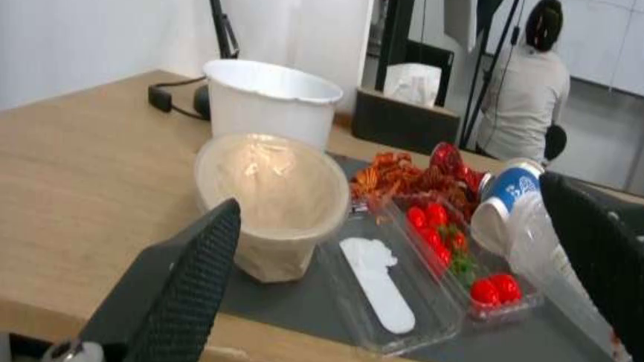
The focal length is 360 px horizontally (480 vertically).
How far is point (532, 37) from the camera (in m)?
2.006
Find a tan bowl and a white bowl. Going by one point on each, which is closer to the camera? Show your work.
Tan bowl: at (291, 190), depth ≈ 41.4 cm
White bowl: at (259, 97), depth ≈ 48.8 cm
Comparison: 41.4 < 48.8
Closer: tan bowl
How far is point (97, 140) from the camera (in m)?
0.489
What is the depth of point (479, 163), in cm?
84.3
